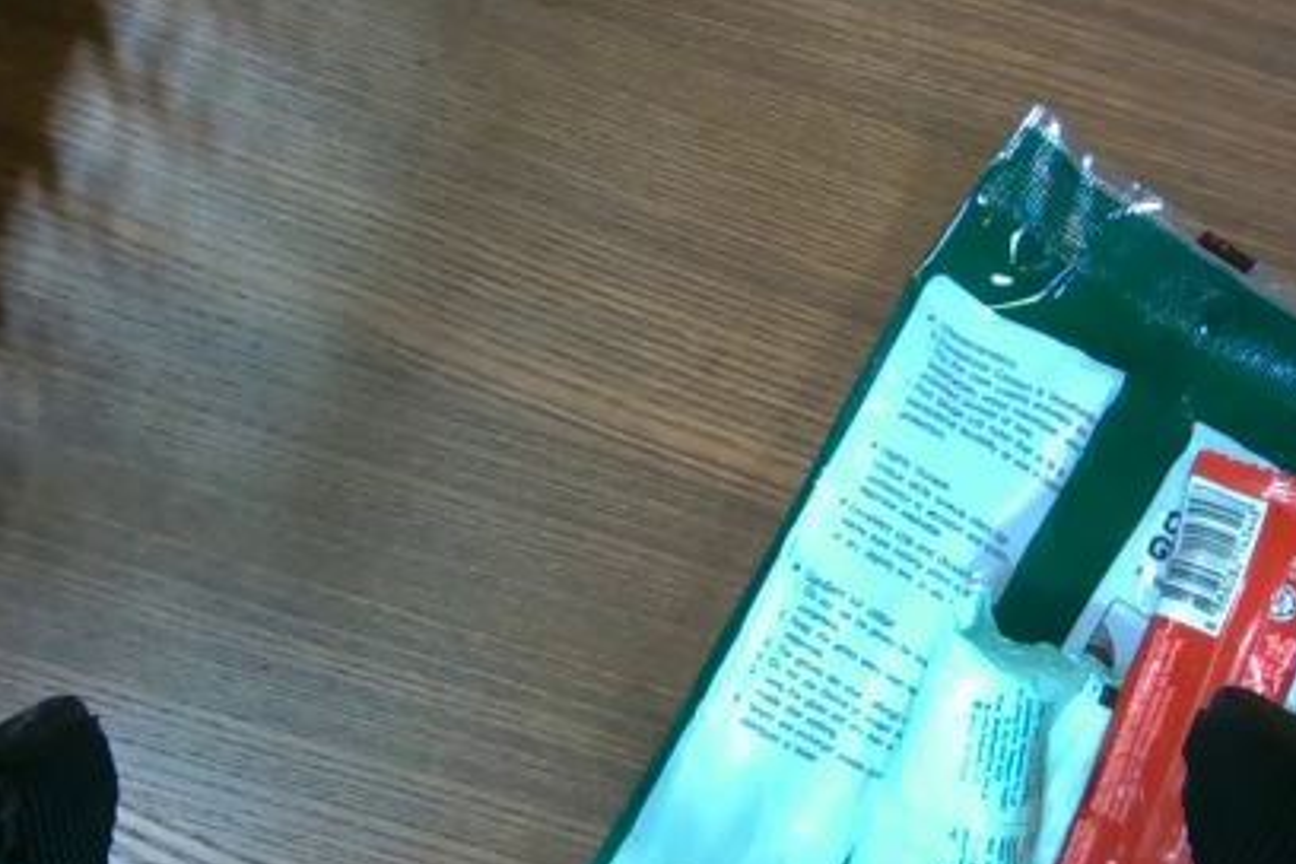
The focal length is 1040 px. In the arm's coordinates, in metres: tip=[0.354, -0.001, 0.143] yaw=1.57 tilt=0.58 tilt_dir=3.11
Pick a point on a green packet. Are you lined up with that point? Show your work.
Green packet: pixel (1097, 351)
Going straight down, the gripper lands at: (637, 612)
Gap right in the image ~ 0.109 m
Gap up in the image ~ 0.063 m
Image right, in the arm's axes = (cos(yaw), sin(yaw)) = (cos(1.57), sin(1.57)) = (0.001, 1.000)
Image up, in the arm's axes = (-sin(yaw), cos(yaw)) = (-1.000, 0.001)
Move = gap right * image right + gap up * image up = 0.109 * (0.001, 1.000) + 0.063 * (-1.000, 0.001) = (-0.063, 0.109) m
New position = tip + move = (0.354, -0.001) + (-0.063, 0.109) = (0.291, 0.108) m
Length of the move = sqrt((-0.063)**2 + 0.109**2) = 0.126 m
Lined up (within 0.02 m)? 0.126 >= 0.02, so no
